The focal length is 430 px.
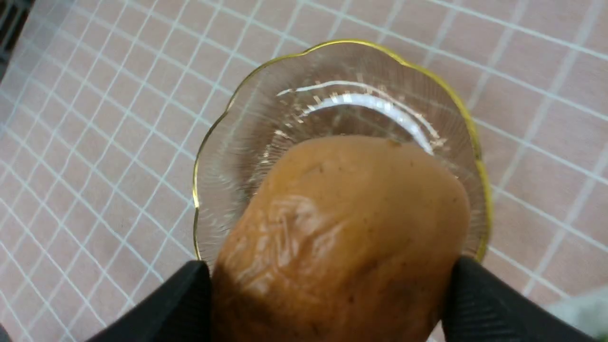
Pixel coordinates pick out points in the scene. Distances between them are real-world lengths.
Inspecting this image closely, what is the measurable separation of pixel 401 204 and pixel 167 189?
378 mm

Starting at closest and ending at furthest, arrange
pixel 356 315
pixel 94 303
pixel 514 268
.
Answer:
1. pixel 356 315
2. pixel 514 268
3. pixel 94 303

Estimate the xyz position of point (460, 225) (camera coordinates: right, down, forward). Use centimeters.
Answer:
(4.2, 1.3, 11.5)

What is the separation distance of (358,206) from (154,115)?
42.1 cm

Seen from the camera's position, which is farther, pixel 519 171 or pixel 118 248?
pixel 118 248

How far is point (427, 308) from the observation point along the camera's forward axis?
109mm

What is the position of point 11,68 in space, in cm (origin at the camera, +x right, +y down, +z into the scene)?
(-39.6, -14.5, 58.3)

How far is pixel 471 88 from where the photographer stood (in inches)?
13.79

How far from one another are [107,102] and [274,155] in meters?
0.237

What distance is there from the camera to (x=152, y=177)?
1.496 feet

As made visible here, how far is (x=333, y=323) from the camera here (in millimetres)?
96

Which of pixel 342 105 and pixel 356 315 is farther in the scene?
pixel 342 105

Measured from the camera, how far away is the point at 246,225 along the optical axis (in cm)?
11.6

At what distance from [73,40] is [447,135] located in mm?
478

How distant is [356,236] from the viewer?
0.098 meters

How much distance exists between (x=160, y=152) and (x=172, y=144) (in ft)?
0.054

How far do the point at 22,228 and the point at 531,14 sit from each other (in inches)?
22.71

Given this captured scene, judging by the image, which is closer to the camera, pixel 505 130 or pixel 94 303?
pixel 505 130

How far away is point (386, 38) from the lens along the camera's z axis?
0.392m

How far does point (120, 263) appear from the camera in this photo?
44.8cm

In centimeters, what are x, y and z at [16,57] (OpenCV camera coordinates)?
(-38.9, -16.0, 58.3)

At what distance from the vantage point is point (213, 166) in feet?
1.388

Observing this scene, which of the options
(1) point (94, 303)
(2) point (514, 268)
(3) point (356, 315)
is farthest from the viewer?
(1) point (94, 303)
